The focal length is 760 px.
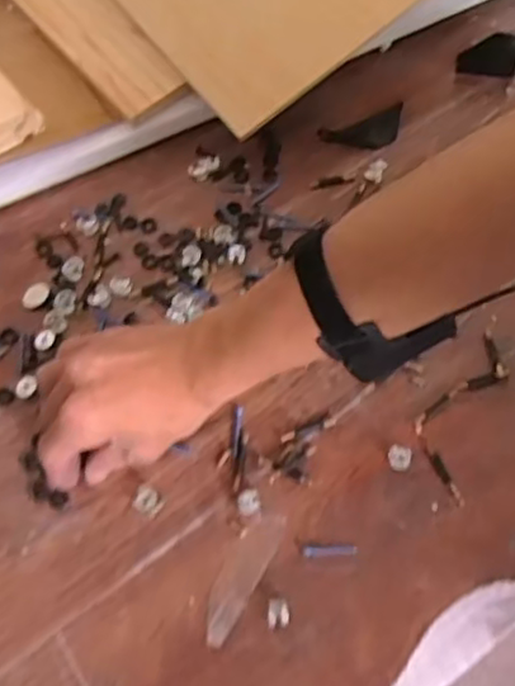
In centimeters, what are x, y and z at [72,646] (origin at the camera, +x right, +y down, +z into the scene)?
(-10.9, 17.9, 50.2)

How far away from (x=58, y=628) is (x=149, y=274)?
25.0 cm

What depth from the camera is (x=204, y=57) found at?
0.622m

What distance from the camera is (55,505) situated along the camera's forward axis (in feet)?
1.756

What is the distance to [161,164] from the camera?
0.654 meters

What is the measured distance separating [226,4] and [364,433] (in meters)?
0.382

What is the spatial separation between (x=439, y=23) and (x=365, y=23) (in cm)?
11.1

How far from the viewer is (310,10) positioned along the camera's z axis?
62.2cm

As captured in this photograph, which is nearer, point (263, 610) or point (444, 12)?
point (263, 610)

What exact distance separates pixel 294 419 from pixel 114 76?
0.325 m

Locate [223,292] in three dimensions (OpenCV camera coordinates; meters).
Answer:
(-0.025, -0.041, 0.595)

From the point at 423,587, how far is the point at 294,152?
0.353 metres

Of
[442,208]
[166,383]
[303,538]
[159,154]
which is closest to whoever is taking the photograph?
[442,208]

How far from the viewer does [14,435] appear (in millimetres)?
563

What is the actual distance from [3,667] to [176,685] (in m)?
0.105

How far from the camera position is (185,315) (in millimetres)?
583

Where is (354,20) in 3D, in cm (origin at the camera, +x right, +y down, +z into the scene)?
(8.2, -27.4, 61.2)

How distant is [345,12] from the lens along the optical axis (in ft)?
2.031

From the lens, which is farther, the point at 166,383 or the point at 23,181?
the point at 23,181

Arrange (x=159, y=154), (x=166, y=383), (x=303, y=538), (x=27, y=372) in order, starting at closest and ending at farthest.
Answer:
(x=166, y=383), (x=303, y=538), (x=27, y=372), (x=159, y=154)

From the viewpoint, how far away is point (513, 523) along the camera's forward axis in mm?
503

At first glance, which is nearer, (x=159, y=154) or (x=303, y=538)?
(x=303, y=538)

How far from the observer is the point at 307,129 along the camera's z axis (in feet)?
2.112
